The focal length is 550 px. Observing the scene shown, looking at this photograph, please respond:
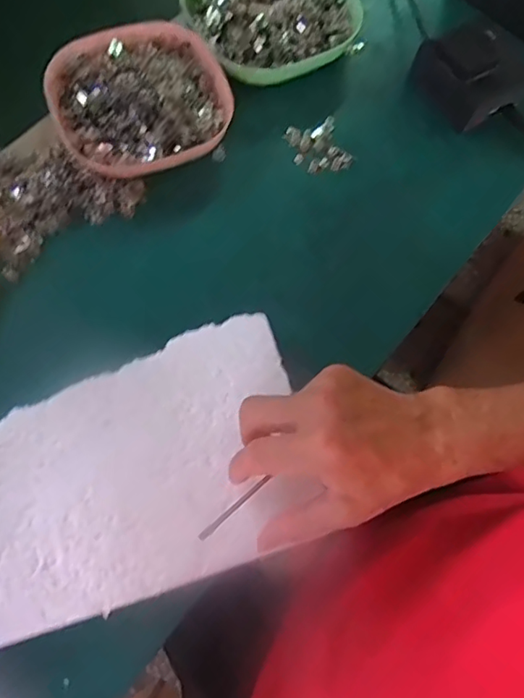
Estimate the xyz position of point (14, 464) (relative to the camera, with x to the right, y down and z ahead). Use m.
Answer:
(-0.153, 0.071, 0.334)

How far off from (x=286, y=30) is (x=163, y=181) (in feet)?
0.565

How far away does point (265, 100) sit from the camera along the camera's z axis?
1.493ft

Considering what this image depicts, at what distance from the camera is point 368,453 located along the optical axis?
0.289 metres

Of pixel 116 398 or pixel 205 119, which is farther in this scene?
pixel 205 119

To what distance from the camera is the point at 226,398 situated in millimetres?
361

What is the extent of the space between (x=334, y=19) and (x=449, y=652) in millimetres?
482

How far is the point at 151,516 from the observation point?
0.336m

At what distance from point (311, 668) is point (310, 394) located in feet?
0.635

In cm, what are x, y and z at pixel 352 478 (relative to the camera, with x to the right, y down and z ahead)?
(4.8, 6.9, 29.2)

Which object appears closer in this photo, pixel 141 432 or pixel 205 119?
pixel 141 432

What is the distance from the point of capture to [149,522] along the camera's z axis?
0.334 meters

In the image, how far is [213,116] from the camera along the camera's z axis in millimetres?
431

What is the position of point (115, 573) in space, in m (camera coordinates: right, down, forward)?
(-0.086, 0.133, 0.320)

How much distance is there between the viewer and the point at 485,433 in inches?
12.16

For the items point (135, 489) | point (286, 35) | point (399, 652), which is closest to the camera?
point (399, 652)

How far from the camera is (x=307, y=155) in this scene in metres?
0.450

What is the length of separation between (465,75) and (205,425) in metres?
0.355

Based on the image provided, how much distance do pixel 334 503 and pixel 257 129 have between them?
1.002ft

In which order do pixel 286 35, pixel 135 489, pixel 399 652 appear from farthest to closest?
1. pixel 286 35
2. pixel 135 489
3. pixel 399 652

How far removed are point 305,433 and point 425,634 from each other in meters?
0.118

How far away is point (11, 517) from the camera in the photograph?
0.324 m

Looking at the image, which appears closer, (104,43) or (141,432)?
(141,432)
